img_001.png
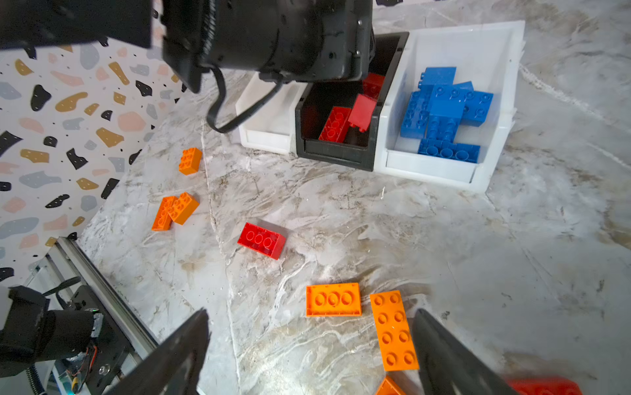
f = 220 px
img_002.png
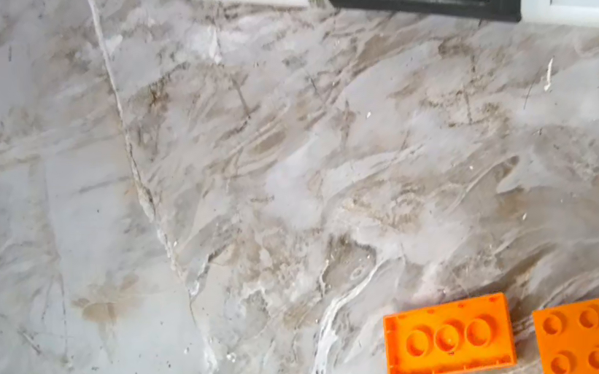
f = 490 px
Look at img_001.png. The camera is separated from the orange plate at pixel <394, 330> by 22 cm.
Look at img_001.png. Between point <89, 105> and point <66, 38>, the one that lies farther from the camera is point <89, 105>.
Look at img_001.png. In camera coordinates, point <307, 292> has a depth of 27 cm.
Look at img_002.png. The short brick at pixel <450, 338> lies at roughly 23 cm from the camera.
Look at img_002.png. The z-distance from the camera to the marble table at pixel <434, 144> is 27 cm.
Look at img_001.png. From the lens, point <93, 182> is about 57 cm away.
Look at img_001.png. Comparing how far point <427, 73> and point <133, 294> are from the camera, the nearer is point <427, 73>.
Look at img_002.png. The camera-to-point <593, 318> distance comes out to 18 cm.
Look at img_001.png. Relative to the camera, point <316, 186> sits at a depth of 34 cm.
